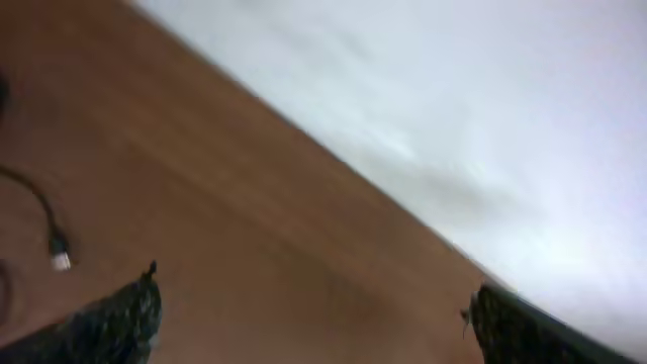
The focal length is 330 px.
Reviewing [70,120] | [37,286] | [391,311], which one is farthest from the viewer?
[391,311]

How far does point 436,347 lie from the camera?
20.55 inches

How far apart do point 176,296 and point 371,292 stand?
26.5 centimetres

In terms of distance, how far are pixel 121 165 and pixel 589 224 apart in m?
0.553

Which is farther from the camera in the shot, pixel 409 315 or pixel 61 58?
pixel 409 315

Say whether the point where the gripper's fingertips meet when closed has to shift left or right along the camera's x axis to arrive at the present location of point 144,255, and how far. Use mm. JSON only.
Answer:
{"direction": "left", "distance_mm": 186}

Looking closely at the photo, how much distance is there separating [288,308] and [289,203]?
13.3cm

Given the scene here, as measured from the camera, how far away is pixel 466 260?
2.001 feet

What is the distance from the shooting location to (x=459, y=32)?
0.278 m

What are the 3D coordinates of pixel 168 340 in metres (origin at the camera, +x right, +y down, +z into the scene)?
(-0.159, 0.161, 0.333)

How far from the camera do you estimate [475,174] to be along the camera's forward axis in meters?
0.412

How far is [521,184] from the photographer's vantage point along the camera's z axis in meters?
0.395

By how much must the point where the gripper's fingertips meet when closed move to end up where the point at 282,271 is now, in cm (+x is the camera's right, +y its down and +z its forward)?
(-5.1, 7.8, 32.0)

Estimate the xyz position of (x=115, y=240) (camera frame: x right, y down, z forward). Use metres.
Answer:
(-0.210, 0.058, 0.328)

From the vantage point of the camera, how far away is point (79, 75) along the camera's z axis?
1.131 ft

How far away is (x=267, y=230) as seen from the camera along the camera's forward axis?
41.7cm

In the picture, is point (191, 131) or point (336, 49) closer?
point (336, 49)

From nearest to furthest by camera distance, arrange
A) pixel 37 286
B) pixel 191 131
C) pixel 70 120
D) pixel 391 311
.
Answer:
1. pixel 37 286
2. pixel 70 120
3. pixel 191 131
4. pixel 391 311

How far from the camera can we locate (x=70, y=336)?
0.062m

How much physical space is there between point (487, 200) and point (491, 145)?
0.111m

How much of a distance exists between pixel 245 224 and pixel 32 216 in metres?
0.201

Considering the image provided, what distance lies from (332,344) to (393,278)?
141mm

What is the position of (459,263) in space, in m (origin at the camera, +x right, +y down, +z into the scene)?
(0.247, 0.147, 0.597)

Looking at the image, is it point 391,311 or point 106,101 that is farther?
point 391,311

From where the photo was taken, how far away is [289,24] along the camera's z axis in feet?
1.114

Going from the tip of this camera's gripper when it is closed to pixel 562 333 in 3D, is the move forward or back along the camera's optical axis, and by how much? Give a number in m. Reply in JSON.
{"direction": "back", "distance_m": 0.028}

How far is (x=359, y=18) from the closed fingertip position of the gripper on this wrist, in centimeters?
28.2
